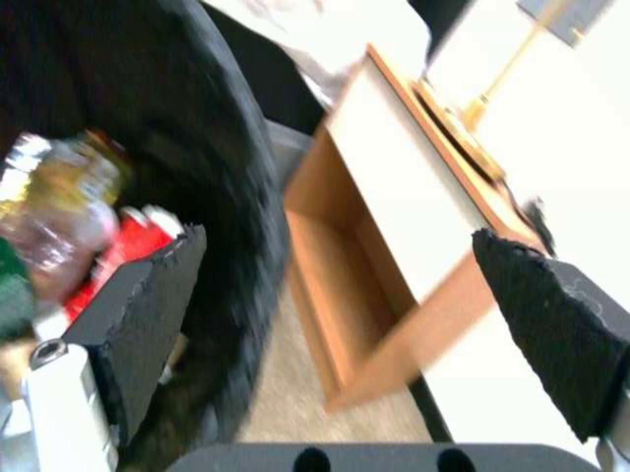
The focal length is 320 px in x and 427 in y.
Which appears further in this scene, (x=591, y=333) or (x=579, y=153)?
(x=579, y=153)

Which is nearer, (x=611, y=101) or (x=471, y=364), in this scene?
(x=611, y=101)

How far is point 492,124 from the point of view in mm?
741

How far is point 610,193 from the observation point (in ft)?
1.90

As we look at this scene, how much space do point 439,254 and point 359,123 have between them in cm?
25.1

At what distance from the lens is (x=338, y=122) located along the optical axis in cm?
67.0

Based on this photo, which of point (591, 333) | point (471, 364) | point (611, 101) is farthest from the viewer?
point (471, 364)

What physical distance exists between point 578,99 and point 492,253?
2.335 ft

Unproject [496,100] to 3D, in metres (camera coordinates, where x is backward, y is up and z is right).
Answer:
(-0.737, 0.238, 0.418)

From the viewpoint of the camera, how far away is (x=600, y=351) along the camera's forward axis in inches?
2.87

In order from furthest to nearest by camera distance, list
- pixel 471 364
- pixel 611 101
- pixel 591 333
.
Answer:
pixel 471 364 → pixel 611 101 → pixel 591 333

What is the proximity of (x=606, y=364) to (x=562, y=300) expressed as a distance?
0.01m

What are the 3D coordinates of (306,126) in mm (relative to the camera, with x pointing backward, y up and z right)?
(-857, 224, -28)

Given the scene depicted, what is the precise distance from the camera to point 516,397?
0.67 m

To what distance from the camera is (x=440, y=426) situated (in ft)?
2.60

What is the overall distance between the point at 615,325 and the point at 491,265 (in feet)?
0.13

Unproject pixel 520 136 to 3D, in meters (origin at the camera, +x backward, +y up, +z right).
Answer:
(-0.693, 0.165, 0.446)

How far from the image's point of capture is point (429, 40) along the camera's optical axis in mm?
885

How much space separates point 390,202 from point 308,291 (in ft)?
0.89

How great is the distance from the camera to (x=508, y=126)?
713 mm

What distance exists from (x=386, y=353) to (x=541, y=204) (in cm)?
40.2

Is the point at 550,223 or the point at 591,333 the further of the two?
the point at 550,223

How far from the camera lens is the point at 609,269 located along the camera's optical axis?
575 millimetres
